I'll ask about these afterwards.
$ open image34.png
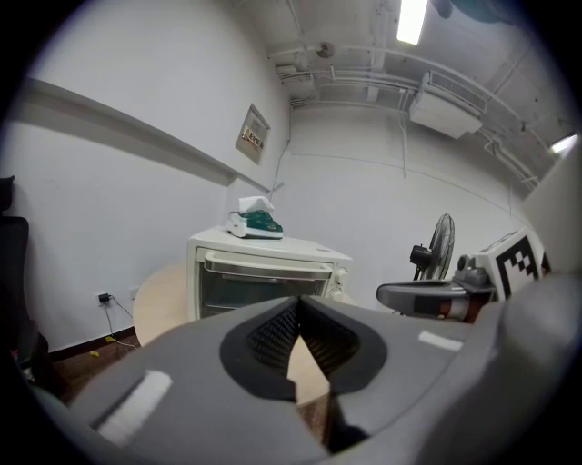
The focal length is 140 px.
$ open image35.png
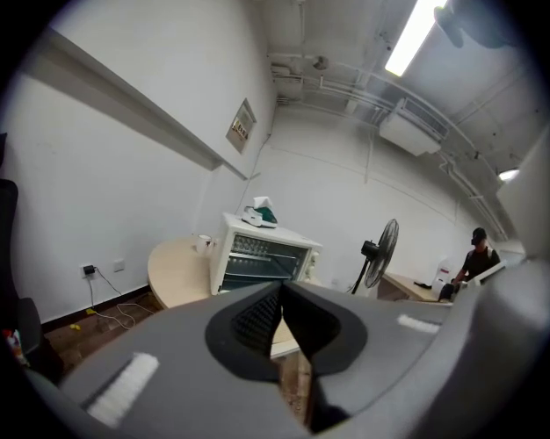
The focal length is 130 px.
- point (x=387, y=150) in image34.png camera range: 1.51 meters
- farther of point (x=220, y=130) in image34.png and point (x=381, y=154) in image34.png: Point (x=381, y=154) in image34.png
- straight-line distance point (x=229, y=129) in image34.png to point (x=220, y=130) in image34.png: 0.11 meters
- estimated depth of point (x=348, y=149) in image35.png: 1.84 meters
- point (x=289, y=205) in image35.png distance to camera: 1.94 meters
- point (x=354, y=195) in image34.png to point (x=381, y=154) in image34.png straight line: 0.73 meters
